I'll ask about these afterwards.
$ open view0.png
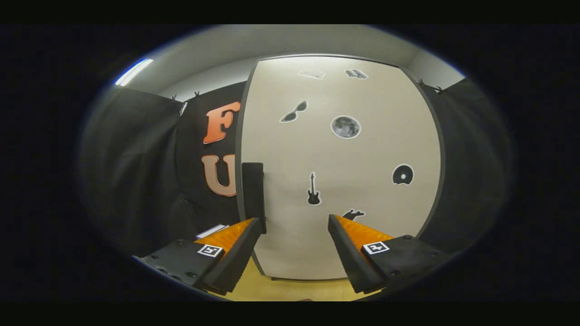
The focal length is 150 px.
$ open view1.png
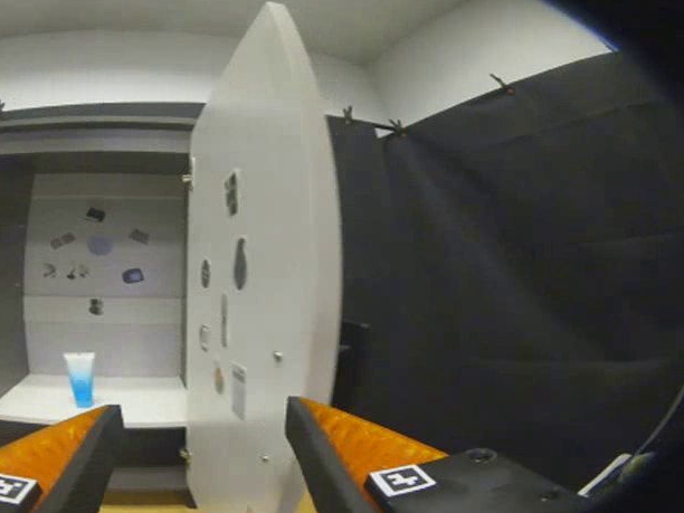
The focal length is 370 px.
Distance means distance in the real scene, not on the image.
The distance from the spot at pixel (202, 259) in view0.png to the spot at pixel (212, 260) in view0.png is 0.6 centimeters.
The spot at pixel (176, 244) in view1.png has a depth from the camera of 77.7 centimeters.
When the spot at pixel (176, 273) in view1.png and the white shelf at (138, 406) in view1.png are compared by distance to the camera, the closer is the white shelf at (138, 406) in view1.png.
